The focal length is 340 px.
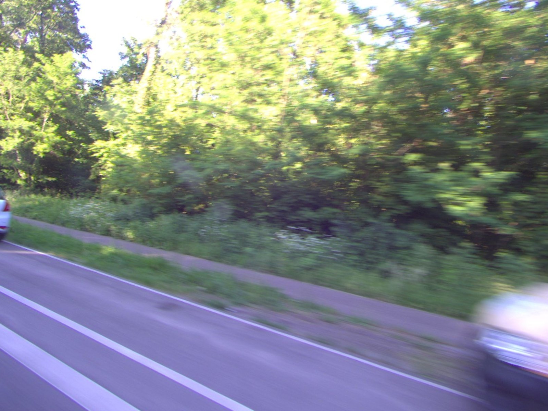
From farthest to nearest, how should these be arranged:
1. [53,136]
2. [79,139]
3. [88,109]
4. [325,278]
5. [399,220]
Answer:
[88,109], [79,139], [53,136], [399,220], [325,278]

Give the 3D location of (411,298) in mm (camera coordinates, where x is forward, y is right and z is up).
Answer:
(7719, 3107, -2032)

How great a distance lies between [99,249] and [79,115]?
22.1 m

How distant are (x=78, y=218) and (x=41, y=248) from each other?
5.56m

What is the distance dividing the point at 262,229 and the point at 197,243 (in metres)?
2.24

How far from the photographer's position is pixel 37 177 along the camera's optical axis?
932 inches

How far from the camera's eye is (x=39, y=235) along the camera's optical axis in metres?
10.1

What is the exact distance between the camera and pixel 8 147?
67.5 feet

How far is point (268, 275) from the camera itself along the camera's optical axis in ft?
30.0

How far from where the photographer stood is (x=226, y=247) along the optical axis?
10303 millimetres

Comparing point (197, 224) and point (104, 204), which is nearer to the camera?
point (197, 224)

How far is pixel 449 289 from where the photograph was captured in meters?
7.81

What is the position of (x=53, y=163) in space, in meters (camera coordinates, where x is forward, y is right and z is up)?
(28.45, -18.91, 3.44)

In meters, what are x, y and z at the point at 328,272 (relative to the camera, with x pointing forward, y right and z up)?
(8.83, 1.41, -1.68)

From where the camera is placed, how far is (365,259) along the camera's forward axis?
9382 millimetres

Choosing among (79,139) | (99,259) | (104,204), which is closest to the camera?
(99,259)

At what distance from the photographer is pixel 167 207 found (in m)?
13.7

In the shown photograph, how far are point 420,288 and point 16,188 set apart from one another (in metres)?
27.2

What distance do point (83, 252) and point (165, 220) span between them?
4.33m

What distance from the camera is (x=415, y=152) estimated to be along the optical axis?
11541 mm

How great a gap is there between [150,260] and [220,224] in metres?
4.09

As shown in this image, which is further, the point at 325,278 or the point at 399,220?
the point at 399,220

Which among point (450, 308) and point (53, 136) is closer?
point (450, 308)
